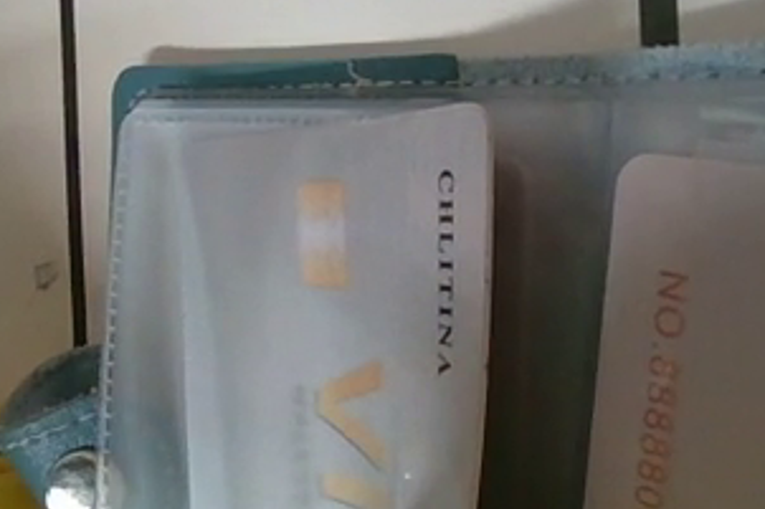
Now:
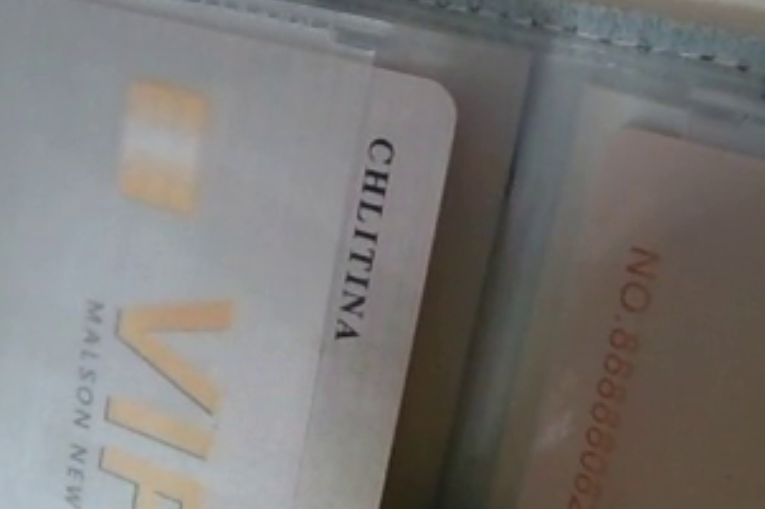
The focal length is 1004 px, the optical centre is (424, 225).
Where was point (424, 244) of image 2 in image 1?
moved
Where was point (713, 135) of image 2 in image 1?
moved
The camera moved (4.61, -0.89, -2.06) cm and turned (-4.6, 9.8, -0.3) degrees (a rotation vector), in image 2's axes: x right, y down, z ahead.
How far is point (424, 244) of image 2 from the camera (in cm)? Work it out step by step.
Same point in image 1: it moved, so can't triangulate
Depth ≈ 8.2 cm
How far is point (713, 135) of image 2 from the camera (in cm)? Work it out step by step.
Same point in image 1: it moved, so can't triangulate
Depth ≈ 7.5 cm
